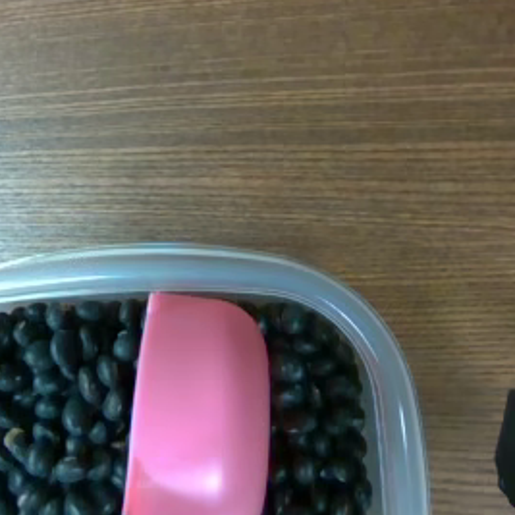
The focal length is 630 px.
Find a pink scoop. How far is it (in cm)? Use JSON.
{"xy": [197, 448], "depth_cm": 15.2}
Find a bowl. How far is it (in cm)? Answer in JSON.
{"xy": [126, 271], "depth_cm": 18.0}
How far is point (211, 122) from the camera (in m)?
0.256
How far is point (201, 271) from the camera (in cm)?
17.5
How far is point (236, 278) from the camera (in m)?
0.173
